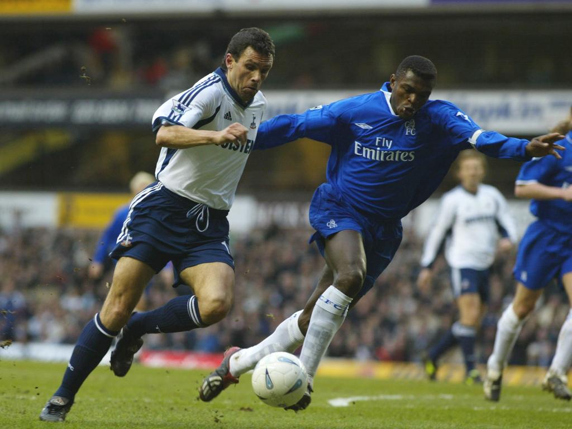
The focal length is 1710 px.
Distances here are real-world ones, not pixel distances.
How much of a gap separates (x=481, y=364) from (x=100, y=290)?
42.5 feet

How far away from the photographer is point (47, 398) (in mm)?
14773

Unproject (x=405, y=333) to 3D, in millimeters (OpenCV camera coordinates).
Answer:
(2219, 2209, 31656)

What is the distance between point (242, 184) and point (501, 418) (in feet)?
110

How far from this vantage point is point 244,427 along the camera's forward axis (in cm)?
1152

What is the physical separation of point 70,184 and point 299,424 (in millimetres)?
39751

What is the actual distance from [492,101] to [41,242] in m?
12.9

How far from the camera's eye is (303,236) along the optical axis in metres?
41.1

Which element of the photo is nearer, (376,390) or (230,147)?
(230,147)

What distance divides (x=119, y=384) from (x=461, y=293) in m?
5.01

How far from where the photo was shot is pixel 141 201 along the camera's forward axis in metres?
11.9

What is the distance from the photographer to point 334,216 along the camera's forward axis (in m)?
12.5

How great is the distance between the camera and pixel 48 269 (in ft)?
142

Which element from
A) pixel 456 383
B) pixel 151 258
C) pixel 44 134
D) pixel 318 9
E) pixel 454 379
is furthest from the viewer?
pixel 44 134

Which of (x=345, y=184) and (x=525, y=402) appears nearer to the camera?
(x=345, y=184)

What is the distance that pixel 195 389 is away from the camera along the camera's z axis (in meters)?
16.7

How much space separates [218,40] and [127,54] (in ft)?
12.5

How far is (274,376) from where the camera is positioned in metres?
10.9

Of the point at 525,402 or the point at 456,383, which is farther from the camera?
the point at 456,383

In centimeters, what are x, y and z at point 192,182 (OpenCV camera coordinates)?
(-64, -22, 1172)

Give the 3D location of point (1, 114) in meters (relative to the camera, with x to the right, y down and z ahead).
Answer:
(-8.64, -3.03, 51.87)

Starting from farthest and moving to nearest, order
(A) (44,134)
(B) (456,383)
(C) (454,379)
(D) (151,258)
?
(A) (44,134) → (C) (454,379) → (B) (456,383) → (D) (151,258)

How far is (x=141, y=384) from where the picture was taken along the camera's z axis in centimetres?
1858
